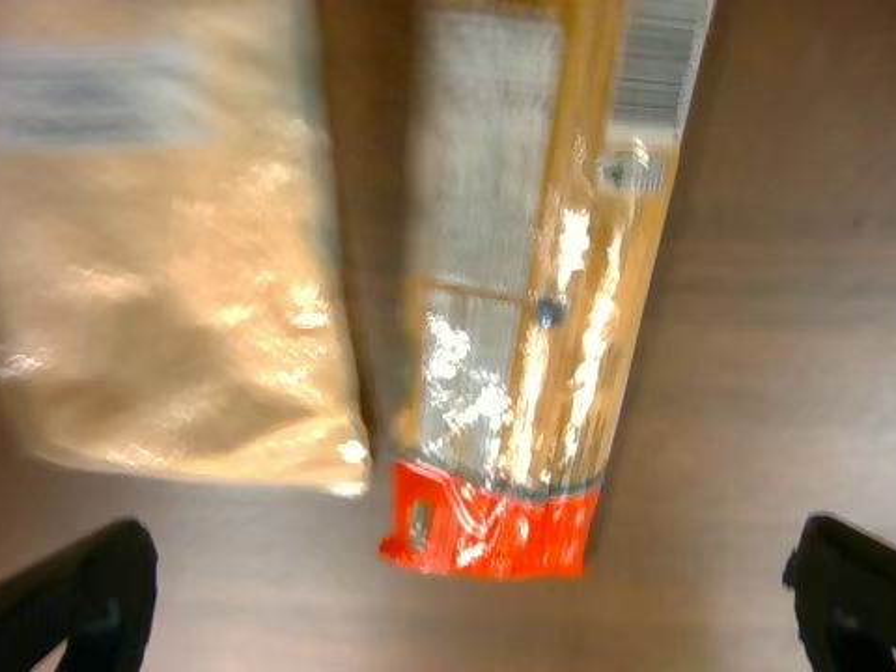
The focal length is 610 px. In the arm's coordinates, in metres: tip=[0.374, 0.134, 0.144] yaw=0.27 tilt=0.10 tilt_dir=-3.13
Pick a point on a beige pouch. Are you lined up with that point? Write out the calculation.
Beige pouch: pixel (118, 133)
Spot straight below the gripper: (529, 289)
Error right in the picture ≈ -0.150 m
Error up in the picture ≈ 0.046 m
Picture right, in the arm's axes = (cos(yaw), sin(yaw)) = (cos(0.27), sin(0.27)) = (0.964, 0.267)
Picture up, in the arm's axes = (-sin(yaw), cos(yaw)) = (-0.267, 0.964)
Move = error right * picture right + error up * picture up = -0.150 * (0.964, 0.267) + 0.046 * (-0.267, 0.964) = (-0.157, 0.004) m
New position = tip + move = (0.374, 0.134) + (-0.157, 0.004) = (0.217, 0.138) m
Length of the move = sqrt((-0.157)^2 + 0.004^2) = 0.157 m
Lined up (within 0.02 m)? 0.157 >= 0.02, so no
